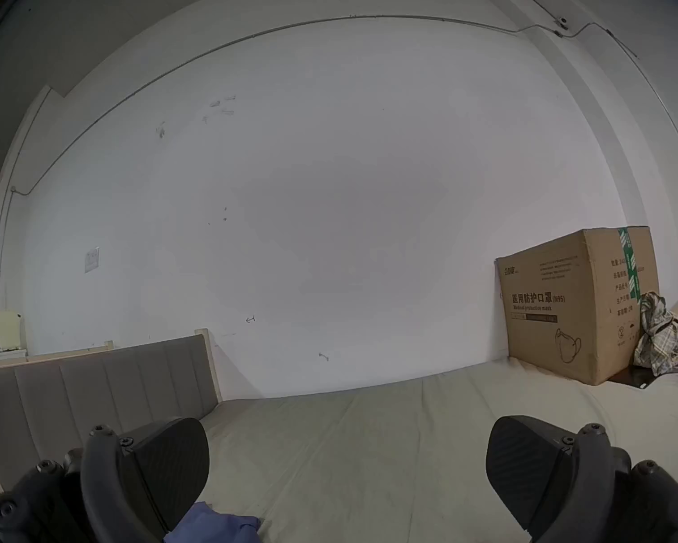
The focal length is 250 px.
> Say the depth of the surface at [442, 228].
~1162 millimeters
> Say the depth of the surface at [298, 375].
~1142 millimeters
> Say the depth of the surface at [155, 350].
~783 millimeters
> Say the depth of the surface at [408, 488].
~361 millimeters
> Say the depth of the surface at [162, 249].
~1301 millimeters
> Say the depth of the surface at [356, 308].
~1156 millimeters
